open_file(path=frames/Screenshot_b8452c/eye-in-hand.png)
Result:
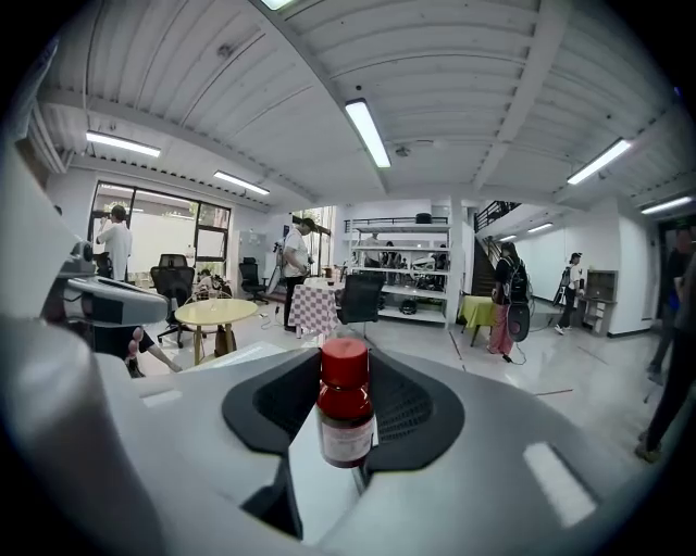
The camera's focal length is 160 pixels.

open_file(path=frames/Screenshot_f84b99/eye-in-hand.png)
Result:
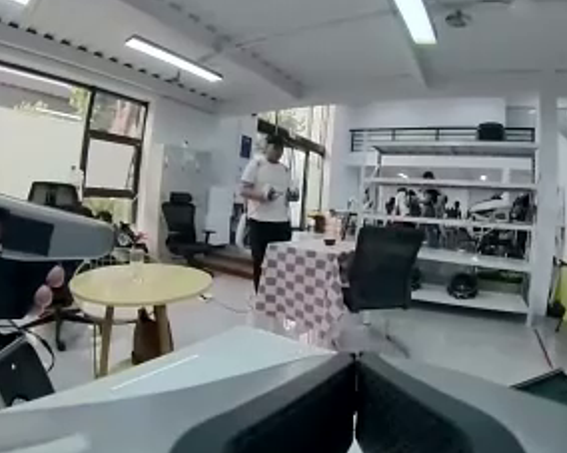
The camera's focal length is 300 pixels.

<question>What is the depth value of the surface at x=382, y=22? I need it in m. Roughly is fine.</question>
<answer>Approximately 2.5 metres</answer>
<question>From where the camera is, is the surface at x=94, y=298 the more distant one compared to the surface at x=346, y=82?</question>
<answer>No</answer>
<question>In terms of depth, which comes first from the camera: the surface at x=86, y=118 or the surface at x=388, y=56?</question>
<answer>The surface at x=388, y=56</answer>
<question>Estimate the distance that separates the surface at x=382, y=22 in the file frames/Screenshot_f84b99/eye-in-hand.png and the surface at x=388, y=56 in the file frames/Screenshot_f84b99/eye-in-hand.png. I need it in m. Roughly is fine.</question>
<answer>Approximately 0.7 metres</answer>
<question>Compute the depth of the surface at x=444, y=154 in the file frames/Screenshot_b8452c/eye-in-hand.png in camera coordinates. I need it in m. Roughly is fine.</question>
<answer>Approximately 2.1 metres</answer>
